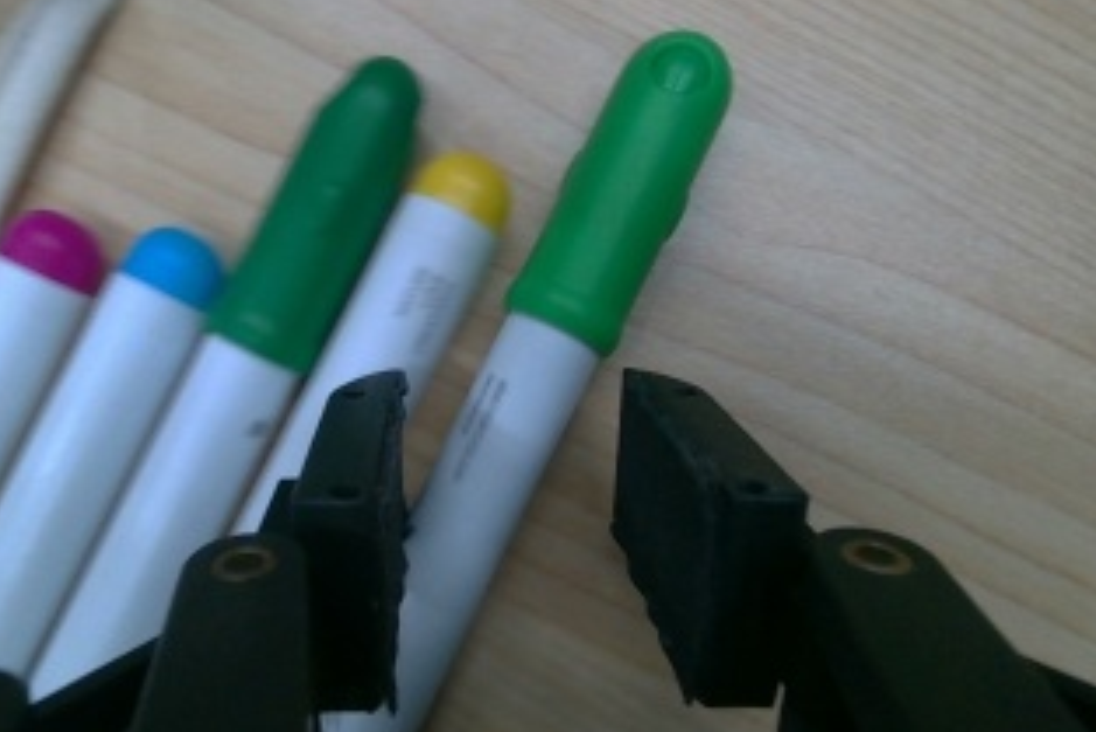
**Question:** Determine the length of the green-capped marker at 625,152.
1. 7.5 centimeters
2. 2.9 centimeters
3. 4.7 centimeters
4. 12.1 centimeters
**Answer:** 3

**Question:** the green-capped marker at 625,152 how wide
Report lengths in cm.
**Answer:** 1.7 centimeters

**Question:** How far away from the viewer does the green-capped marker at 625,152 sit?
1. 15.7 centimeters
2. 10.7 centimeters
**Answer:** 2

